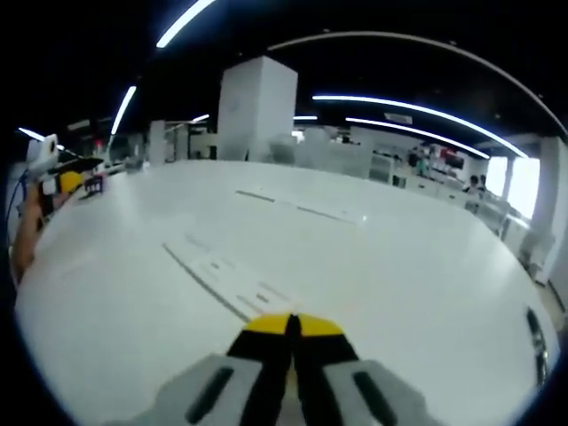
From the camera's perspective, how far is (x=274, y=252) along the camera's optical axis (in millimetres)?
198

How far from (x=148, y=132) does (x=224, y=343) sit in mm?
5998

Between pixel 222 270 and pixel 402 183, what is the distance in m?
2.20

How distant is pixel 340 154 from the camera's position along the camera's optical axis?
0.99m

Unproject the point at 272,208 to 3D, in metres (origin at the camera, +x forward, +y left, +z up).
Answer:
(0.328, 0.030, 0.031)

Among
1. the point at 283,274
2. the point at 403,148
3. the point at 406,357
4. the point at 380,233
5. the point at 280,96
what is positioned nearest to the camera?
the point at 406,357

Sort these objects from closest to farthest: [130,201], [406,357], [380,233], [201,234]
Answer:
[406,357] → [201,234] → [380,233] → [130,201]

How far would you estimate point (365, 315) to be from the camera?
123 millimetres

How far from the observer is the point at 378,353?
89mm

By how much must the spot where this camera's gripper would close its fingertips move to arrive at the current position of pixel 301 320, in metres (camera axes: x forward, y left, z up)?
(-0.030, 0.005, 0.001)

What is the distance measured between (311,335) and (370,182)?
0.79m

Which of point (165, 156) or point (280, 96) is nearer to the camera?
point (280, 96)

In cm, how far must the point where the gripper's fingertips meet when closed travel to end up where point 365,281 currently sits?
6.8

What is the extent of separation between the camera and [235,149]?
9.231ft

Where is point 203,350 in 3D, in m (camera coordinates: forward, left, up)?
(0.086, 0.052, -0.076)

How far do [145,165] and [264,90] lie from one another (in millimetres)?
2326

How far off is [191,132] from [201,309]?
5.54 meters

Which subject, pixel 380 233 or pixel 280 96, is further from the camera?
pixel 280 96

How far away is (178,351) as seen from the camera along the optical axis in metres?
0.08

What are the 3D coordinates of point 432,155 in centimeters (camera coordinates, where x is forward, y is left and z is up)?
(327.0, -341.1, 167.1)

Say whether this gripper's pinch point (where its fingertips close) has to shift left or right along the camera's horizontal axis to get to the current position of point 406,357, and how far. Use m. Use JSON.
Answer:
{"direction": "right", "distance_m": 0.065}

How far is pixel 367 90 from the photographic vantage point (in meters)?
3.23

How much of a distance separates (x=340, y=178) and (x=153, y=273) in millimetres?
715

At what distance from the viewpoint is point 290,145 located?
2258mm

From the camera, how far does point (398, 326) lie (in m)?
0.11

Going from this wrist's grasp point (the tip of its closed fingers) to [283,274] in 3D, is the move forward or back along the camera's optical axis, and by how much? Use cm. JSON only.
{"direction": "forward", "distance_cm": 3.7}

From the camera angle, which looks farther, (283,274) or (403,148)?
(403,148)
